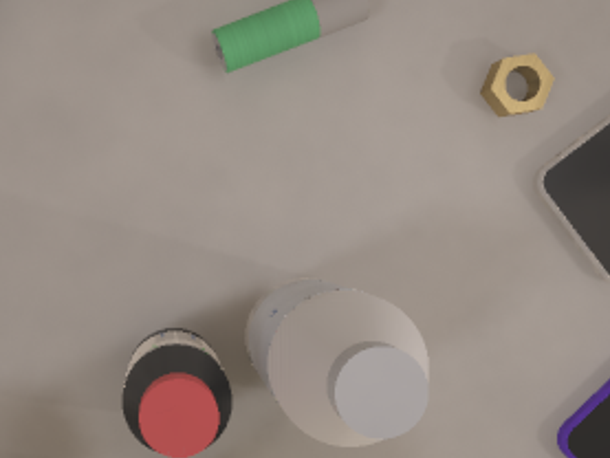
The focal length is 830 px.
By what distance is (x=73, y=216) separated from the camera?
0.39 metres

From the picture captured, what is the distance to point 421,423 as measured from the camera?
41.9 cm

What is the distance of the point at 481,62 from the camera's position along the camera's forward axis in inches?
16.71

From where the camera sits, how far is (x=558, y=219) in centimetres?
42.6

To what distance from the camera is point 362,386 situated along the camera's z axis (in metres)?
0.27

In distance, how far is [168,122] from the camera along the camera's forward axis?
39.8cm

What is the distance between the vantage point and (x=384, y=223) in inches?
16.39

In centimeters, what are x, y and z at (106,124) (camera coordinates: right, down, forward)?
(-9.5, -5.1, 39.3)

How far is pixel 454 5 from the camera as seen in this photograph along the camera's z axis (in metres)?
0.42
